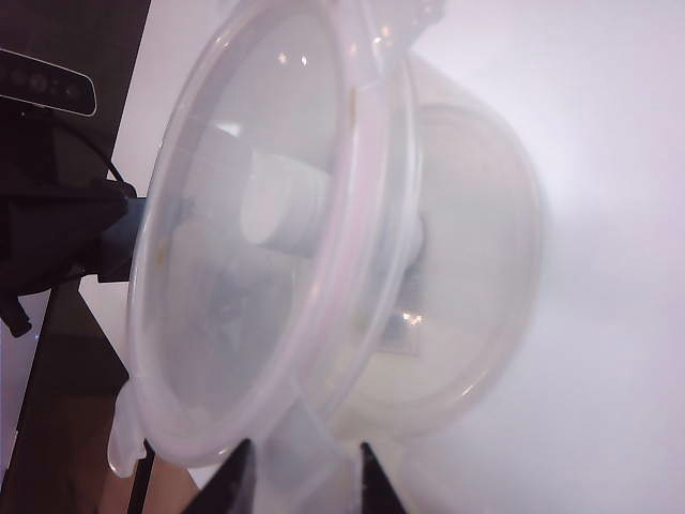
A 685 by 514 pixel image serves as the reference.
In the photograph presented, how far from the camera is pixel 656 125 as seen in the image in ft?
0.46

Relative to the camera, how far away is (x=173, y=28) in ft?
1.98

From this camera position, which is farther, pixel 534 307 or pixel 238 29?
pixel 238 29

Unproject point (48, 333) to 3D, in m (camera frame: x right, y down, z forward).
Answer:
(-0.790, 0.206, 1.288)

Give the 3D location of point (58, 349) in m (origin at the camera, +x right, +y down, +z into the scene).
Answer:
(-0.835, 0.271, 1.407)

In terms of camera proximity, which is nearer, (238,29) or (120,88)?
(238,29)

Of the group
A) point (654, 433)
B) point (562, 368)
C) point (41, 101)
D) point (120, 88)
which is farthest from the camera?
point (120, 88)

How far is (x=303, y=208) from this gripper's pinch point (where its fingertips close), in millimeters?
88

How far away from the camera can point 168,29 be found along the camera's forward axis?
623 mm

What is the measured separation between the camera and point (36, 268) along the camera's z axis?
0.23 metres

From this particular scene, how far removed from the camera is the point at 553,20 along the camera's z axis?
173 mm

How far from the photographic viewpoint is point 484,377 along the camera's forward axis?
0.17 metres

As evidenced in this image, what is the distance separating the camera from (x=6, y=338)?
1.15m

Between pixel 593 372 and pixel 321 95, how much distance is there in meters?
0.12

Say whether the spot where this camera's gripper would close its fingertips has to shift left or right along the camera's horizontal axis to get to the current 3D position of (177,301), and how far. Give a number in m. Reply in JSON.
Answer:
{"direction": "left", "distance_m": 0.065}

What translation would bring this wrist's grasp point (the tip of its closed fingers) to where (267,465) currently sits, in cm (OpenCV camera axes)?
(-1.1, 1.4, 2.4)

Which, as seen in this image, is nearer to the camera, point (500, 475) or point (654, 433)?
point (654, 433)

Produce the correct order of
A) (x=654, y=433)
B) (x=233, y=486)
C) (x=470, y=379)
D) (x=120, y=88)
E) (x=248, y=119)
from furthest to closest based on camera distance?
(x=120, y=88)
(x=248, y=119)
(x=470, y=379)
(x=654, y=433)
(x=233, y=486)

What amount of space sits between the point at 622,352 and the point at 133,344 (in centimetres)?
17.7

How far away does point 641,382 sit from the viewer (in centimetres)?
13.1

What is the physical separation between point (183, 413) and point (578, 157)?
0.16m

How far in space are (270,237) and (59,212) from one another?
0.12m

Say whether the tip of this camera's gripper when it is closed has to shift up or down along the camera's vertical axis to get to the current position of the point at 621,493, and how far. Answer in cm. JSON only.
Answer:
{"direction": "down", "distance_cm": 2.6}

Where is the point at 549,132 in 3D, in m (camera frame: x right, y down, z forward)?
(0.068, -0.042, 0.166)

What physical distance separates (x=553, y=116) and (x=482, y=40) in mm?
53

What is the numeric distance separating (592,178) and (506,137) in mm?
38

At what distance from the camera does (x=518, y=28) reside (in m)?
0.18
